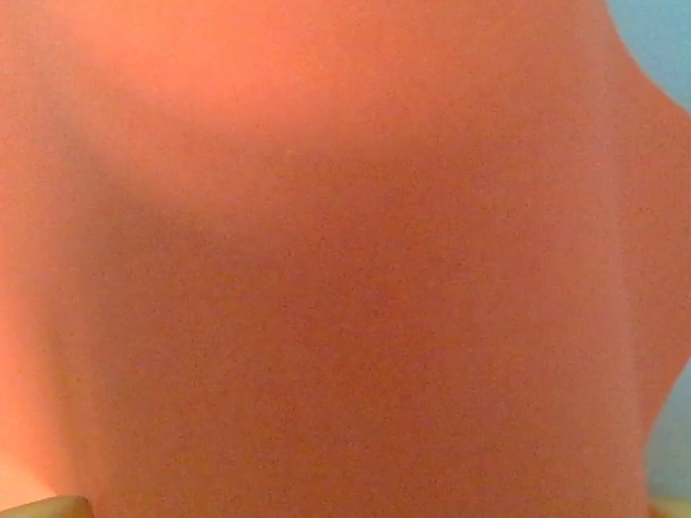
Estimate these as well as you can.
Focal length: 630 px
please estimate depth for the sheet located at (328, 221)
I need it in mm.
Around 85 millimetres.
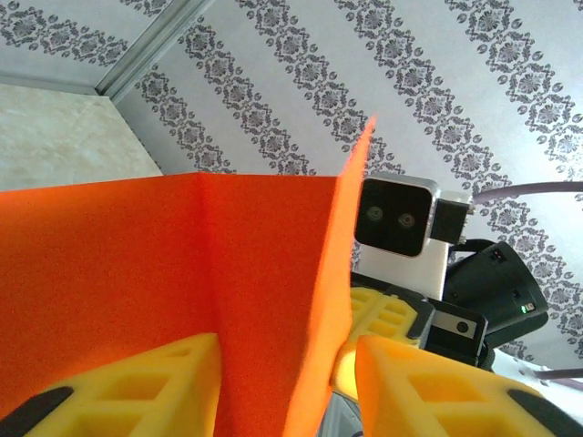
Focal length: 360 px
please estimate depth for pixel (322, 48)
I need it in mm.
Around 635 millimetres.
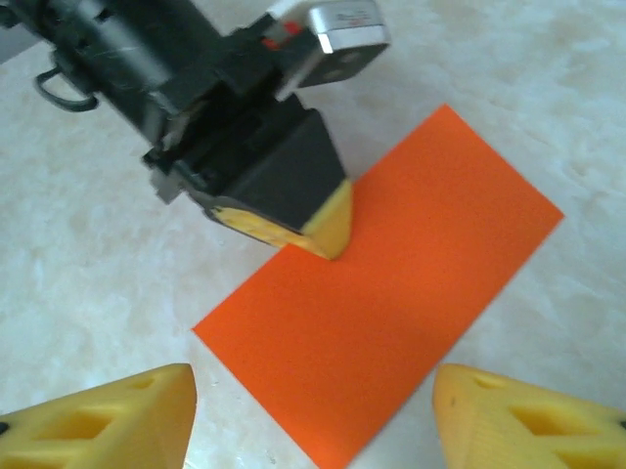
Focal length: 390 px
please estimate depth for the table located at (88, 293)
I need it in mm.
Around 268 millimetres.
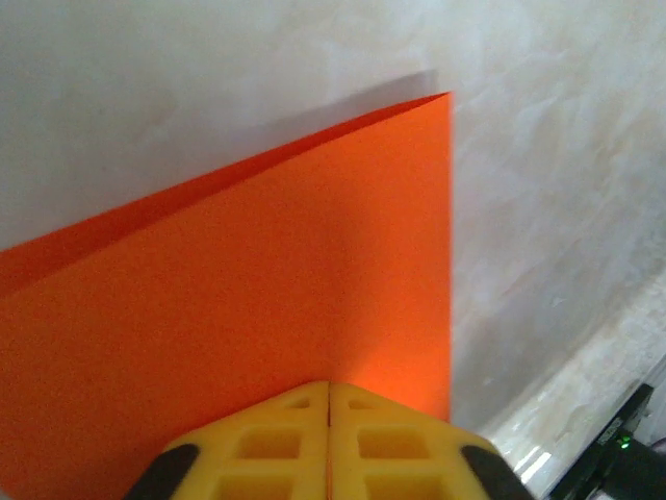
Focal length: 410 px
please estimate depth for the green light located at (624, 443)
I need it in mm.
Around 390 millimetres.
